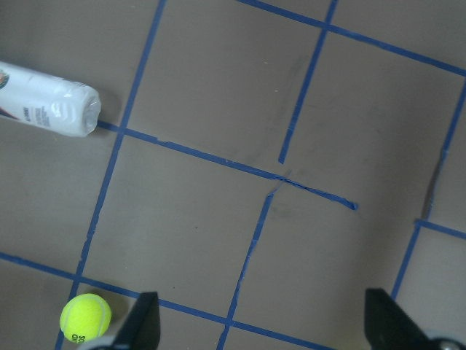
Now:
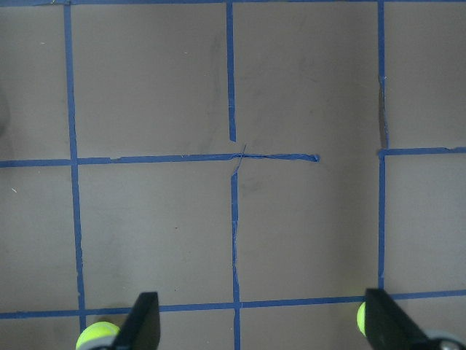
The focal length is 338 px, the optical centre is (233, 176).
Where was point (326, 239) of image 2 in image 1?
[337, 288]
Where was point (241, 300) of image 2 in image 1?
[234, 319]
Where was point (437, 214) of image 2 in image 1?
[452, 300]
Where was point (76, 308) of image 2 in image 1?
[73, 272]
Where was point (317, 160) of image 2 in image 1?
[355, 208]
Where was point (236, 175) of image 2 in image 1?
[272, 196]
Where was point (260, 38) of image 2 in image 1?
[340, 73]
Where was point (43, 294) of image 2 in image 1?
[46, 248]
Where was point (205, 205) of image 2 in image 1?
[232, 216]
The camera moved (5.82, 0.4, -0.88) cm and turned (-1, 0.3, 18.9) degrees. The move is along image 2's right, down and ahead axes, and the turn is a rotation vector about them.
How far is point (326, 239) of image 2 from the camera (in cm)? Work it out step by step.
Match in image 1: (337, 288)
Lens distortion: small
With the camera's turn undone = (337, 288) rotated by (1, -0.3, -18.9) degrees = (364, 242)
Shift in x = 364 − 326 = 38 px
Pixels from centre = 364 − 233 = 131 px
Depth = (focal length × move right − pixels from centre × move ahead) / shift = (338 × 5.82 − 131 × (-0.88)) / 38 = (1967.16 − (-115.28)) / 38 = 2082.44 / 38 = 54.8 cm
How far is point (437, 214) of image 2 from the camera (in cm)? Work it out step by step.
Match in image 1: (452, 300)
Lens distortion: small
With the camera's turn undone = (452, 300) rotated by (1, -0.3, -18.9) degrees = (476, 217)
Shift in x = 476 − 437 = 39 px
Pixels from centre = 476 − 233 = 243 px
Depth = (focal length × move right − pixels from centre × move ahead) / shift = (338 × 5.82 − 243 × (-0.88)) / 39 = (1967.16 − (-213.84)) / 39 = 2181 / 39 = 55.9 cm
